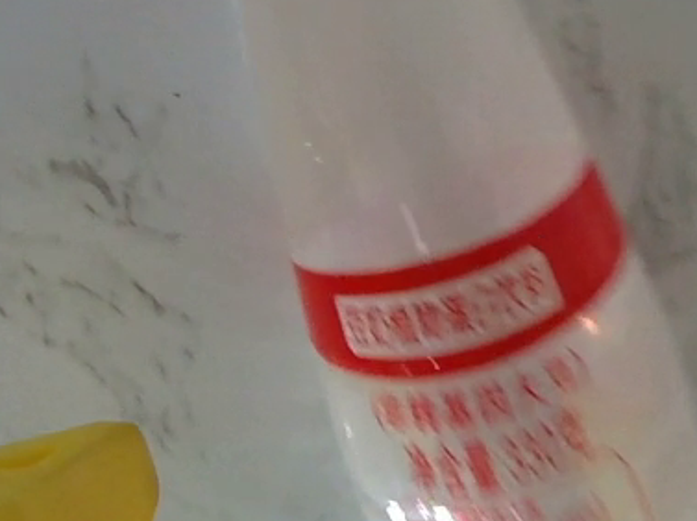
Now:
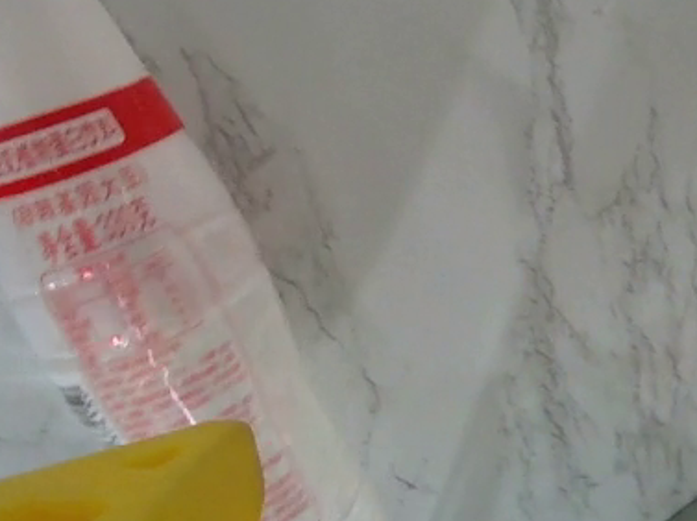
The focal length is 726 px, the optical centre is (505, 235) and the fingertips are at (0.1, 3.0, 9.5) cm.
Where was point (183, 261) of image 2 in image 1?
[625, 510]
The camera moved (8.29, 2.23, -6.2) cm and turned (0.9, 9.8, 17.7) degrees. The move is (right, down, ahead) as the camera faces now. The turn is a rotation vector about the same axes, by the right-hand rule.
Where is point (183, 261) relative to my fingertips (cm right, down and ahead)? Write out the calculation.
Match in image 1: (625, 510)
Lens distortion: small
Without the rotation = (625, 510) rotated by (-0.9, -9.8, -17.7) degrees = (580, 487)
Disparity in x = 580 - 183 = 397 px
Pixels from centre = 580 - 505 = 75 px
Depth = (focal length * move right - pixels from centre * move ahead) / disparity = (726 * 8.29 - 75 * (-6.2)) / 397 = (6018.54 - (-465)) / 397 = 6483.54 / 397 = 16.3 cm
Right of the camera = (x - centre x) * depth / focal length = (183 - 505) * 16.3 / 726 = -7.2 cm
Down from the camera = (y - centre y) * depth / focal length = (261 - 235) * 16.3 / 726 = 0.6 cm
Offset = (right, down, depth) - fingertips = (-7.2, 0.6, 16.3) - (0.1, 3.0, 9.5) = (-7.3, -2.4, 6.8) cm
Would closing now pinch that exact spot? no
